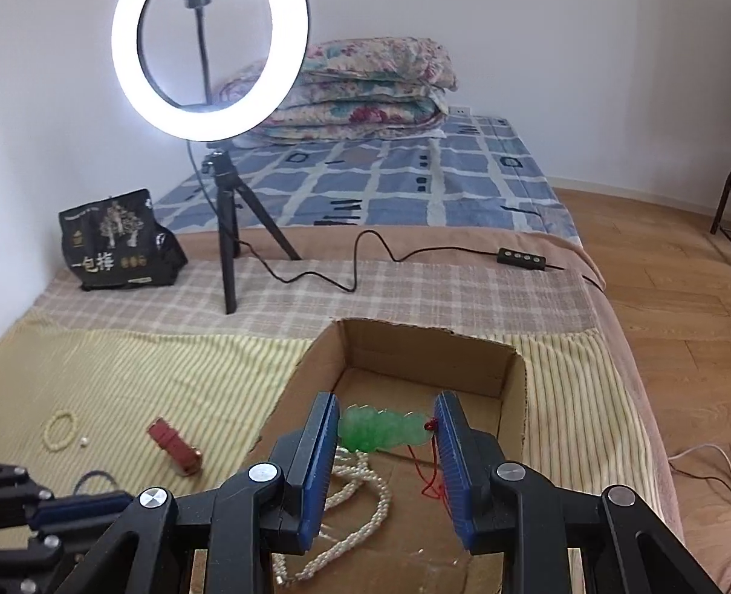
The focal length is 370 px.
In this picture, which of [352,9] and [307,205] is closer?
[307,205]

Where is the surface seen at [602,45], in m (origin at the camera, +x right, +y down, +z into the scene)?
(0.946, -1.047, 1.029)

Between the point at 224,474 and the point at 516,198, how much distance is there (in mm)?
691

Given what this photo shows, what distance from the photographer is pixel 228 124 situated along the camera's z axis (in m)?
0.364

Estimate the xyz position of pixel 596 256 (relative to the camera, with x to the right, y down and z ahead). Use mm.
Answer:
(759, -140, 1055)

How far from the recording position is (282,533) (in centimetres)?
6.5

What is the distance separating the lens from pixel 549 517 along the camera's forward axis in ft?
0.195

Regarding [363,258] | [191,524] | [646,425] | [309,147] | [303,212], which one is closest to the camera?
[191,524]

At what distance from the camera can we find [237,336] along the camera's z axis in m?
0.407

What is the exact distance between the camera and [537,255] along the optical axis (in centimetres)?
47.9

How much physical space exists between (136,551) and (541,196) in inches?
32.18

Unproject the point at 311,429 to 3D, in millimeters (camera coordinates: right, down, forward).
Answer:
(-15, 37, 98)

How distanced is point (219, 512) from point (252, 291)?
441 millimetres

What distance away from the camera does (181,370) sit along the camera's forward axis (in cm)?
37.5

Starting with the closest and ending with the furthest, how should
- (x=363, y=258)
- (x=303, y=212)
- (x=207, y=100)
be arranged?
1. (x=207, y=100)
2. (x=363, y=258)
3. (x=303, y=212)

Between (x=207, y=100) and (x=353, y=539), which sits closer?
(x=353, y=539)

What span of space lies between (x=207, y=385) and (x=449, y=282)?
1.017 ft

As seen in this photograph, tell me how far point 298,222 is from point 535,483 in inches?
25.29

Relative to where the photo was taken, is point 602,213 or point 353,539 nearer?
point 353,539

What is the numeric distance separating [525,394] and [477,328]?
155 millimetres

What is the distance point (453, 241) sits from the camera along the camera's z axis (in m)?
0.539

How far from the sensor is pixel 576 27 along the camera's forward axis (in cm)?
102.1

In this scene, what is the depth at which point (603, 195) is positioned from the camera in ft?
4.689
